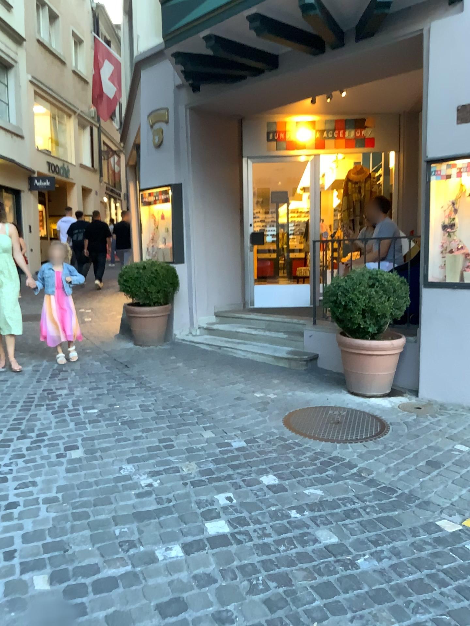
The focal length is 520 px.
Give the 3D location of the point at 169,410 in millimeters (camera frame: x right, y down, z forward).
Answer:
(-481, 775, 3865)

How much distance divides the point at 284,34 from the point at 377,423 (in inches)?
133

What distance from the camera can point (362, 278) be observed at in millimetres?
4129

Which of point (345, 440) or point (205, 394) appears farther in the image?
point (205, 394)

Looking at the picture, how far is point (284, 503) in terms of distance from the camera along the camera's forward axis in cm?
253

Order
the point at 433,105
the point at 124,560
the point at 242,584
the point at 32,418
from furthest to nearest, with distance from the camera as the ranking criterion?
the point at 433,105 > the point at 32,418 > the point at 124,560 > the point at 242,584

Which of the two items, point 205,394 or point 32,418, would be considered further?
point 205,394

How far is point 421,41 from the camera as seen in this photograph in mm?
4148

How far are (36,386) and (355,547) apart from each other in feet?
10.3

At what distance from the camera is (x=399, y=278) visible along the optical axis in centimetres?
423

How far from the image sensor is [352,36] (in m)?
4.46

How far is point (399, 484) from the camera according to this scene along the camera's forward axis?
276 cm

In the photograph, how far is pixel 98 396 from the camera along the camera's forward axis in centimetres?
417

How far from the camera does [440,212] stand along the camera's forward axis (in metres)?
4.15

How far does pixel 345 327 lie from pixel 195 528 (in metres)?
2.42

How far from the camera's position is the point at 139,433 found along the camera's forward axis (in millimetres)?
3422

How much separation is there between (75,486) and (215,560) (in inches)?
37.4

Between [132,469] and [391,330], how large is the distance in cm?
269

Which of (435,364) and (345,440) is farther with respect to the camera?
(435,364)

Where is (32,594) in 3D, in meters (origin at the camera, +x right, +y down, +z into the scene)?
(-0.73, 1.03, 1.88)

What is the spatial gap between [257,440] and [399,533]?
1191 millimetres

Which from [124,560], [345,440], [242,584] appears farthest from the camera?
[345,440]

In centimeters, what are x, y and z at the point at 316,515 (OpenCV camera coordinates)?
(38, 97, 242)
